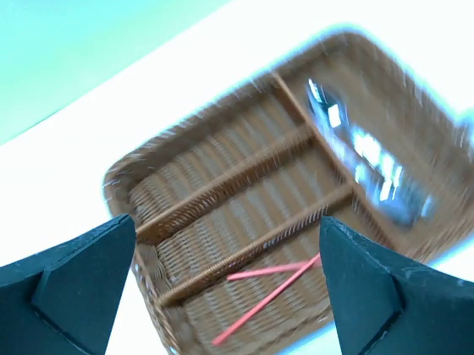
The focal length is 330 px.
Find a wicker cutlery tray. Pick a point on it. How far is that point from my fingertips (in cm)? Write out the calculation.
Where the fingertips would meet: pixel (225, 223), depth ~ 14.9 cm
Wicker cutlery tray: pixel (228, 193), depth ~ 44.0 cm
Forward = object depth - fingertip depth = 44.0 - 14.9 = 29.1 cm
Right of the fingertips ~ -0.7 cm
Down from the fingertips ~ -0.7 cm
Distance = sqrt(forward**2 + right**2 + down**2) = sqrt(29.1**2 + (-0.7)**2 + (-0.7)**2) = 29.1 cm
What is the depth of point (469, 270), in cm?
37.7
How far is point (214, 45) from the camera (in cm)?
54.4
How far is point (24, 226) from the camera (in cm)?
51.6
